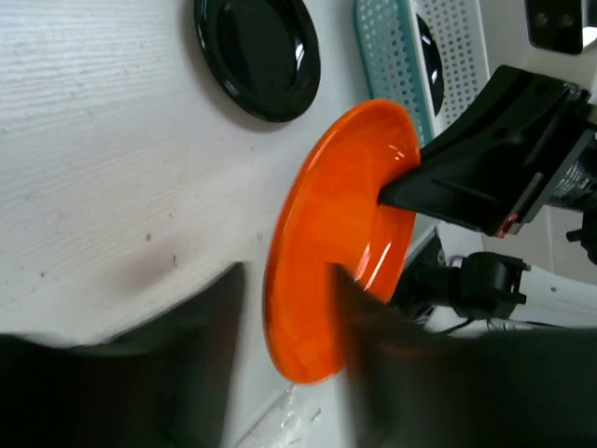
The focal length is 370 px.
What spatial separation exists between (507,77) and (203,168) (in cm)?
23.3

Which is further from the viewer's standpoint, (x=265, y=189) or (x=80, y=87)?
(x=265, y=189)

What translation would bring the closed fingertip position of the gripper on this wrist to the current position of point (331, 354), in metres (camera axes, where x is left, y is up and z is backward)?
(-0.023, -0.052, -0.051)

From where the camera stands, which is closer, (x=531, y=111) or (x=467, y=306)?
(x=531, y=111)

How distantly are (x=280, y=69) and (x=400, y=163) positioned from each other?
0.20 metres

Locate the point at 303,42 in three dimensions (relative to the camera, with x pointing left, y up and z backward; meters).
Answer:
(-0.003, 0.194, -0.377)

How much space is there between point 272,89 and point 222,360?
303mm

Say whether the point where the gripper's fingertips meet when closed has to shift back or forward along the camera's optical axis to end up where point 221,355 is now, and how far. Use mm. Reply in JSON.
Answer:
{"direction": "back", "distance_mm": 47}

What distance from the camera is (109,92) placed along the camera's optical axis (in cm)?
25.3

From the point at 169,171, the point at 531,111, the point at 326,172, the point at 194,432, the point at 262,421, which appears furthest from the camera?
the point at 262,421

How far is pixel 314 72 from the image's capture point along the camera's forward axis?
38.4 cm

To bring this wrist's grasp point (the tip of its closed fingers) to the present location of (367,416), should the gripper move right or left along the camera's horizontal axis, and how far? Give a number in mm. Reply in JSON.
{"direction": "right", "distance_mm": 19}

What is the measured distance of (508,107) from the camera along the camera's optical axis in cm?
22.1

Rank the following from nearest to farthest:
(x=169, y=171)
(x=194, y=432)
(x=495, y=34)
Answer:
(x=194, y=432), (x=169, y=171), (x=495, y=34)

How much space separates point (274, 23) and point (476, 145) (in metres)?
0.24

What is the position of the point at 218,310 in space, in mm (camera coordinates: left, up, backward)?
(22, -22, -99)

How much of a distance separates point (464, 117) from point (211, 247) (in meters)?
0.22

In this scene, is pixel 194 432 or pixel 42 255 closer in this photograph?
pixel 194 432

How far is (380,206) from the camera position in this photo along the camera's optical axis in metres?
0.23

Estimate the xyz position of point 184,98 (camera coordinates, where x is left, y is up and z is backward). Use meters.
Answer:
(0.095, 0.106, -0.294)

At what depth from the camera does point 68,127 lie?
235mm

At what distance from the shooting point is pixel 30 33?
8.70 inches

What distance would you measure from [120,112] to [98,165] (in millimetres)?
42

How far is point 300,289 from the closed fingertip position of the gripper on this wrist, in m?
0.04

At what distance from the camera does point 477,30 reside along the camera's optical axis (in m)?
0.55

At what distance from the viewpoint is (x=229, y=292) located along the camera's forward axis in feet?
0.37

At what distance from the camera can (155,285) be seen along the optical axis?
10.95 inches
